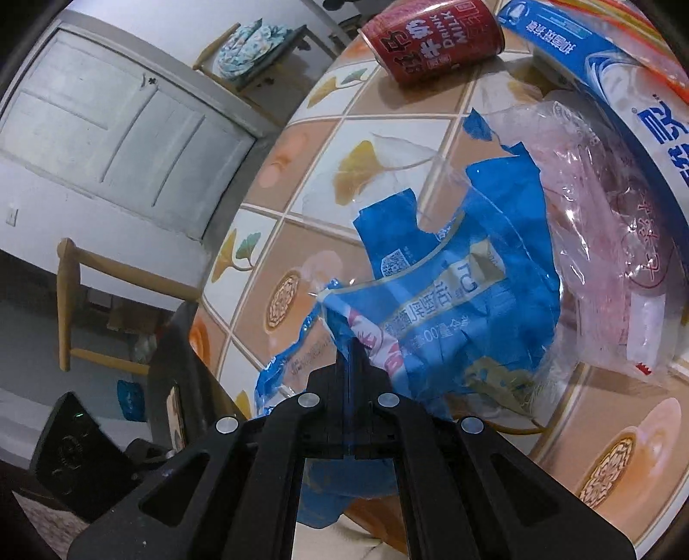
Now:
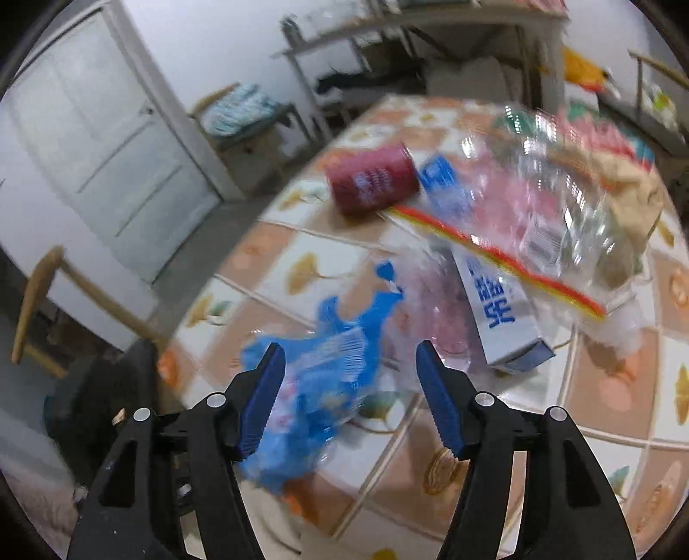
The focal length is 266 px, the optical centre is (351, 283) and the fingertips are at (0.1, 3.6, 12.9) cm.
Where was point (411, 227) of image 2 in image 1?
[505, 86]
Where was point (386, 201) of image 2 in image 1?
[459, 60]
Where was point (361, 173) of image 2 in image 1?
[416, 20]
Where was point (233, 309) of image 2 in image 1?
[263, 244]
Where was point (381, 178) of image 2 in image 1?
[446, 24]
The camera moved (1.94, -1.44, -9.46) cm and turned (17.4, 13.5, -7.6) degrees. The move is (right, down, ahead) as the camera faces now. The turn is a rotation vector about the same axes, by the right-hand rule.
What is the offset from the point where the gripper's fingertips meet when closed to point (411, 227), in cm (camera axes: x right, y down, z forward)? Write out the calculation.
Same point in image 1: (505, 86)
Lens distortion: too large to triangulate
Depth by eye ~ 26.6 cm
Right of the camera ~ 6.2 cm
Down from the camera ~ -5.8 cm
From the fingertips = (right, down, depth) - fingertips = (6.2, -5.8, 26.6) - (0.1, 3.6, 12.9) = (6.1, -9.4, 13.7) cm
Would closing now pinch that exact spot? no
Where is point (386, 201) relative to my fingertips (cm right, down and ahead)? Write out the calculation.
Same point in image 1: (459, 60)
Lens distortion: too large to triangulate
Depth by eye ~ 27.4 cm
Right of the camera ~ 3.8 cm
Down from the camera ~ -8.7 cm
From the fingertips = (right, down, depth) - fingertips = (3.8, -8.7, 27.4) - (0.1, 3.6, 12.9) = (3.7, -12.3, 14.5) cm
Would closing now pinch that exact spot? no
